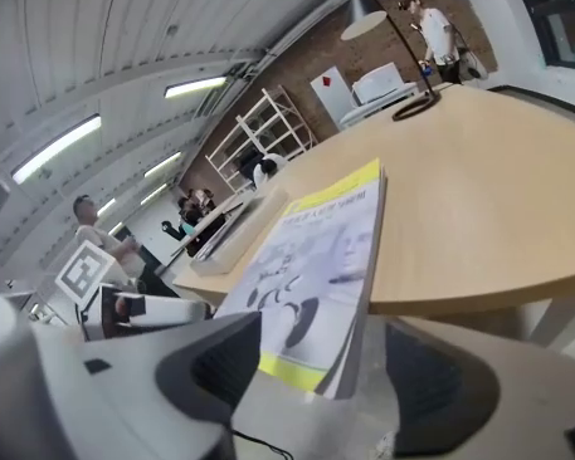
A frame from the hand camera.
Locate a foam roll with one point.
can't see any foam roll
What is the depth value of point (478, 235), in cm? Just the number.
9.2
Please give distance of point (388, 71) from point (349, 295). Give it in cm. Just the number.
205.8
